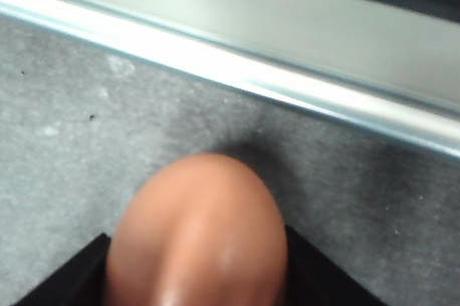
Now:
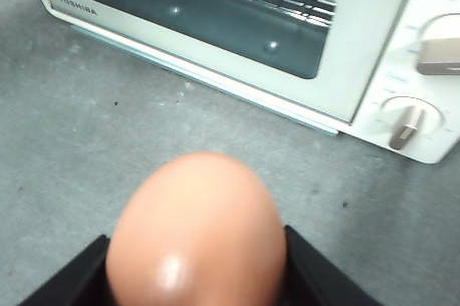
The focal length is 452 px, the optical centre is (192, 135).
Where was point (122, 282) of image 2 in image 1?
moved
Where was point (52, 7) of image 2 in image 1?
out of view
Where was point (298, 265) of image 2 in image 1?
on the gripper
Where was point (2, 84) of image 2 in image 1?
out of view
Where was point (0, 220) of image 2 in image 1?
out of view
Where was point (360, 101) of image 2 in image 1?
out of view
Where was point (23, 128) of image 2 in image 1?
out of view
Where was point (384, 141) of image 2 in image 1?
out of view
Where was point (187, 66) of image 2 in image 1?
[84, 23]
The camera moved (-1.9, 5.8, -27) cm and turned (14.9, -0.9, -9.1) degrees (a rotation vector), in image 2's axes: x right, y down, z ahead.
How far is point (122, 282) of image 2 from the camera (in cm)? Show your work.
In image 1: it moved, so can't triangulate
Depth by eye ~ 9.1 cm
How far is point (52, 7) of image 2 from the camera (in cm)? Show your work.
In image 1: out of view, so can't triangulate
Depth by eye ~ 42.8 cm
